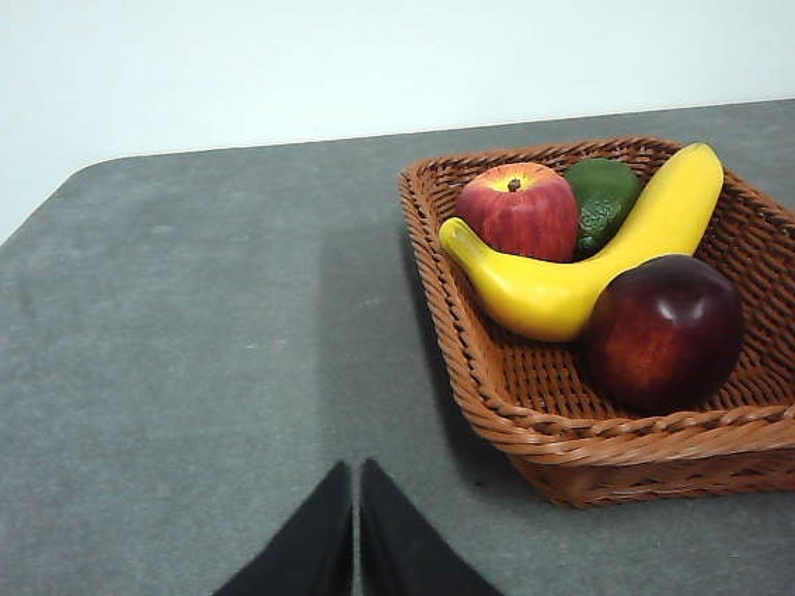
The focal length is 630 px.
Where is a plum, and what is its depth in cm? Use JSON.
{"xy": [662, 333], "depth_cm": 26.0}
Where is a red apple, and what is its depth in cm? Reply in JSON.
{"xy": [522, 212], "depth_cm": 33.5}
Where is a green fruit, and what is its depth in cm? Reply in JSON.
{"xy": [602, 199], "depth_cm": 38.0}
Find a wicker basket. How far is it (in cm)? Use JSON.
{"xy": [557, 453], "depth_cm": 20.7}
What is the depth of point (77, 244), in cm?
52.0
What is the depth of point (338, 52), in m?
0.664
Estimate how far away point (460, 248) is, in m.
0.315
